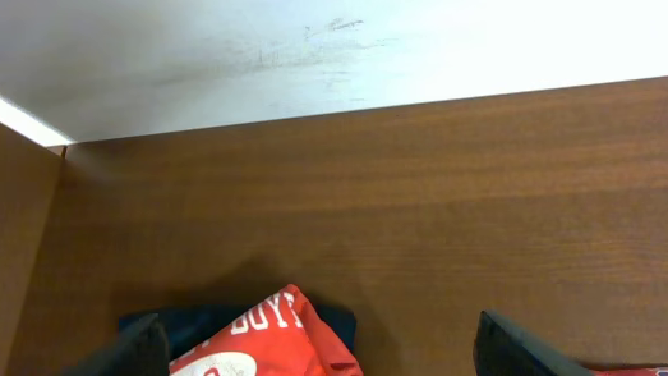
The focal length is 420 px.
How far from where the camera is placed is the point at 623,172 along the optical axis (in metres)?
0.497

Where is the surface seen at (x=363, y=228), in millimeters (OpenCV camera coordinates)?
(38, 52, 540)

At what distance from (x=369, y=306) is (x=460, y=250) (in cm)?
12.9

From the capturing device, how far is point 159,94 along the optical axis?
574mm

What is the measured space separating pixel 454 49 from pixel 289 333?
37.1cm

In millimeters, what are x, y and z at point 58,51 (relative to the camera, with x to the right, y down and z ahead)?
(-337, -166, 494)

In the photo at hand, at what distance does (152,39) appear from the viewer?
0.475m

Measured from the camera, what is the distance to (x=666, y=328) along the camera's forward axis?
0.431 metres

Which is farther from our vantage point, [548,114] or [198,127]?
[198,127]

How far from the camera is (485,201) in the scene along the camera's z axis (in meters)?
0.519

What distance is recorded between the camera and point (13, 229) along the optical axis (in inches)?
24.09

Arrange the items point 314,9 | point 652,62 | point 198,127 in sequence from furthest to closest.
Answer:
point 198,127 → point 652,62 → point 314,9

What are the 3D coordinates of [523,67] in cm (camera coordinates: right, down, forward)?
(23.5, -15.0, 51.9)

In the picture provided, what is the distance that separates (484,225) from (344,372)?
0.785ft

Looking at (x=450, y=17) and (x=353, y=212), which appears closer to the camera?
(x=450, y=17)

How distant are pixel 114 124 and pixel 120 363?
673mm

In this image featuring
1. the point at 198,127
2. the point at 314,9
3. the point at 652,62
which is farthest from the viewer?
the point at 198,127

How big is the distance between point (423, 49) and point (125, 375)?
48.2 cm

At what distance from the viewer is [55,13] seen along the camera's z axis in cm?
43.8

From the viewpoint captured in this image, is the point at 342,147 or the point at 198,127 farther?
the point at 198,127

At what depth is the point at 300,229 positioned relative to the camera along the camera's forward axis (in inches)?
21.94

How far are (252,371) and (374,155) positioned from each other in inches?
12.27

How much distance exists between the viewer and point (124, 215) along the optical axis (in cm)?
63.0
